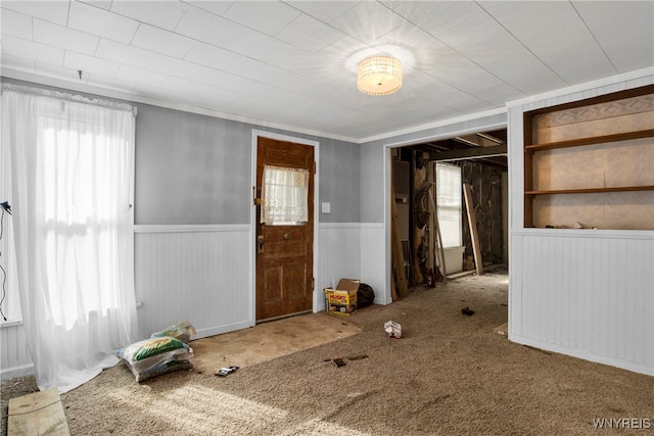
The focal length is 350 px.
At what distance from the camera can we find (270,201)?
4.18m

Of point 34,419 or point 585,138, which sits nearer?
point 34,419

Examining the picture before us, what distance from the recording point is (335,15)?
6.40 ft

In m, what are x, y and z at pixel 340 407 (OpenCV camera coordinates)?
(0.09, 1.19, 2.22)

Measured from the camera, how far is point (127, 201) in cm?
312

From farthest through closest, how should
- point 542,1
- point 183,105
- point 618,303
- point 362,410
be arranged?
point 183,105 → point 618,303 → point 362,410 → point 542,1

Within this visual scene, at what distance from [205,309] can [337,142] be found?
2.75m

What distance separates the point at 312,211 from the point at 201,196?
1.48m

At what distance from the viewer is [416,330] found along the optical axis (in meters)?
3.79

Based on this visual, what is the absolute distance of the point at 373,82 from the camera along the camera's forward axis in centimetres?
242

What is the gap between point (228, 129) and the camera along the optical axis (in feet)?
12.6

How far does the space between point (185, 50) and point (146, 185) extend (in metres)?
1.43

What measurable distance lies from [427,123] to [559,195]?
163 cm

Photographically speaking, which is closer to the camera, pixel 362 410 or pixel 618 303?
pixel 362 410

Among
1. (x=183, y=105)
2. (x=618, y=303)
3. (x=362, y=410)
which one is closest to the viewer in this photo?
(x=362, y=410)

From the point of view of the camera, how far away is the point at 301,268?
454 cm

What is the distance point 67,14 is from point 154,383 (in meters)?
2.42

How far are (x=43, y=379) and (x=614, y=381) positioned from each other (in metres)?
4.13

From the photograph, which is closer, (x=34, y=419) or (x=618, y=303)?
(x=34, y=419)

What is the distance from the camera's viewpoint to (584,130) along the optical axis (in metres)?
3.18

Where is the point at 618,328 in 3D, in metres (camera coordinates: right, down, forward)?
(2.30, 0.87, 2.79)

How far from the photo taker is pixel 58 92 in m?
2.82

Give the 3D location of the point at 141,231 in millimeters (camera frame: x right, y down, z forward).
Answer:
(-1695, 121, 3240)
